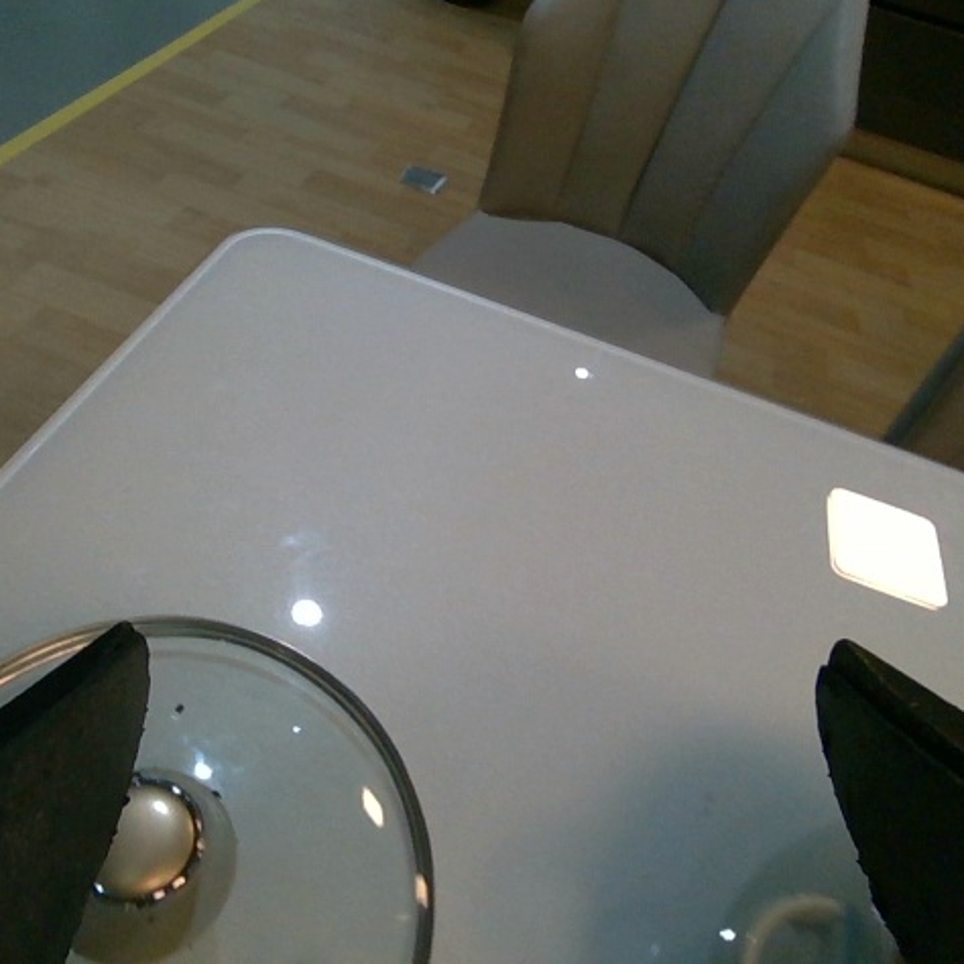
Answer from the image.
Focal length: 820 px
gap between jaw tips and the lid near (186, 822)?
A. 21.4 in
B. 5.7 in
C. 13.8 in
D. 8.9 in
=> D. 8.9 in
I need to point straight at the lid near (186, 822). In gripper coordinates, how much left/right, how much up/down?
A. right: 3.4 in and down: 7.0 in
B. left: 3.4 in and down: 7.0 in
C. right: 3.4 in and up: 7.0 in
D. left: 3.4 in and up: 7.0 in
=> B. left: 3.4 in and down: 7.0 in
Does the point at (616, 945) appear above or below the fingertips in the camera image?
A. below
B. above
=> A. below
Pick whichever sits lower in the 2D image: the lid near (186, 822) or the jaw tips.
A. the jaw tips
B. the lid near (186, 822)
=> B. the lid near (186, 822)
